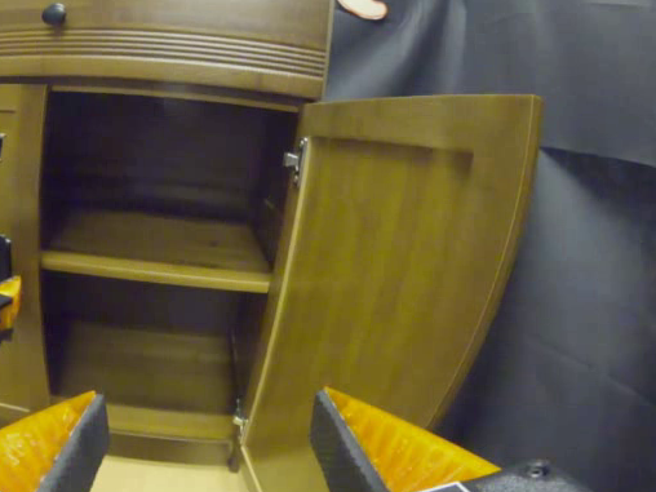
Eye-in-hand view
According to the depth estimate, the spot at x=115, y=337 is 50.3 centimeters from the camera.
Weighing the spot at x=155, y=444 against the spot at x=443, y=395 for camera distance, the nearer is the spot at x=443, y=395.
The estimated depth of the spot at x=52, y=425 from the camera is 9.5 centimeters.
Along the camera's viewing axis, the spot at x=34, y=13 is 19.7 centimeters out.
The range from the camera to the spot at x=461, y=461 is 9.5 centimeters.
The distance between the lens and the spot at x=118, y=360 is 45.7 centimeters.
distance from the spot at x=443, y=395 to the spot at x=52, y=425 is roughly 13.9 centimeters
